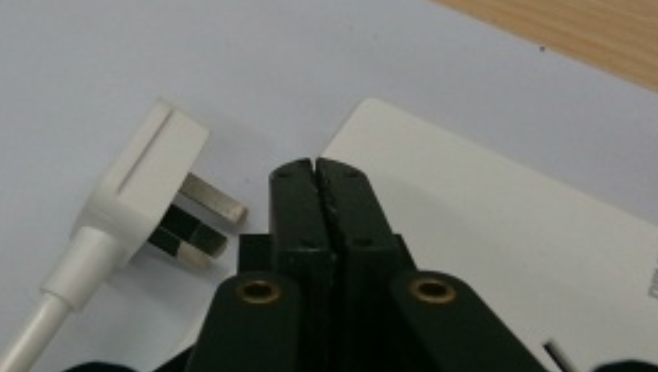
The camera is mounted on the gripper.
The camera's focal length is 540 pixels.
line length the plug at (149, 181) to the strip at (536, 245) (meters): 0.09
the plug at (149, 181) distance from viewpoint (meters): 0.12
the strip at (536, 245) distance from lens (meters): 0.13
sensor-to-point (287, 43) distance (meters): 0.19
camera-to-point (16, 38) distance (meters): 0.18
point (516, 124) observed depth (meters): 0.18
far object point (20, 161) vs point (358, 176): point (20, 161)
